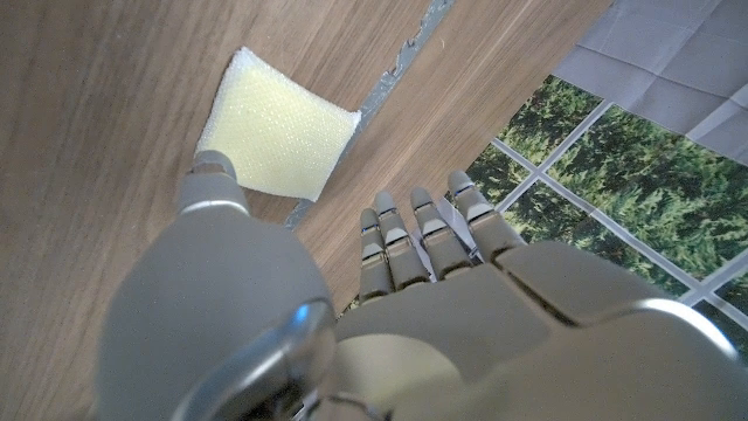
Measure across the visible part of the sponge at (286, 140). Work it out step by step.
Real span ≈ 9.5 cm
Opposite edges: (214, 99), (333, 167)
Span in pixels = √((333 - 214)² + (167 - 99)²) = 137 px
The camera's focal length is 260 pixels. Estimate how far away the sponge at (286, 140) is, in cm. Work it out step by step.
Depth = focal length · real span / span in pixels = 260 · 9.5 / 137 = 18.0 cm
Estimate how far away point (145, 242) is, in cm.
18.4
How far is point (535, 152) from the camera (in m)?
0.381
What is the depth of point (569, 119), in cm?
36.4
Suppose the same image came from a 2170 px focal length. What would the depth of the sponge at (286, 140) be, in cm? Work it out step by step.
Depth = focal length · real span / span in pixels = 2170 · 9.5 / 137 = 150.5 cm
